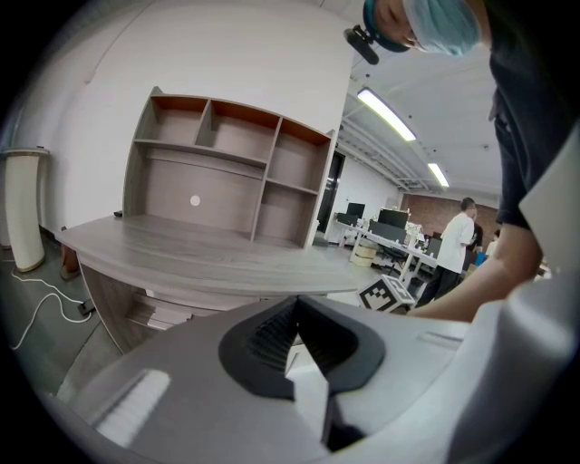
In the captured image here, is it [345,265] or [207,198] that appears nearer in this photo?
[207,198]

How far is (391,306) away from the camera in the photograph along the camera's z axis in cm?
17.4

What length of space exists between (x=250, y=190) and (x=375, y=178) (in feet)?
15.127

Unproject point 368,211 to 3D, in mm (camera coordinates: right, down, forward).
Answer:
(2507, -627, 4099)

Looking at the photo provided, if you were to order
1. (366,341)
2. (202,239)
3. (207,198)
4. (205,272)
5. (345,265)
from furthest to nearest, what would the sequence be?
(345,265)
(207,198)
(202,239)
(205,272)
(366,341)

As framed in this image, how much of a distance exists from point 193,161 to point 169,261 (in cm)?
48.4

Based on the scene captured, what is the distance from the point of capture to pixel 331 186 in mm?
3645

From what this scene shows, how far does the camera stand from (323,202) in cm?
372.3

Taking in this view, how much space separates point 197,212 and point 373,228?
109.32 inches

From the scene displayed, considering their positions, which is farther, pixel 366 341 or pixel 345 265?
pixel 345 265

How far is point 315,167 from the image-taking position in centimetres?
65.9

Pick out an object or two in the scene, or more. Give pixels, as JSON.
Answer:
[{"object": "face mask", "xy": [439, 23]}]

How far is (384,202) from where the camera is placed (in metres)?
4.196

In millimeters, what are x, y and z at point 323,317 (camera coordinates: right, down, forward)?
(20, 55, 77)

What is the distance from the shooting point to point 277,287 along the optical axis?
1.009ft

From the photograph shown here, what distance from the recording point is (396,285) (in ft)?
0.685

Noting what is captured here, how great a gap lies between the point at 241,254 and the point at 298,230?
37.5 cm

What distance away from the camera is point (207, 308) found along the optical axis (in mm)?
538
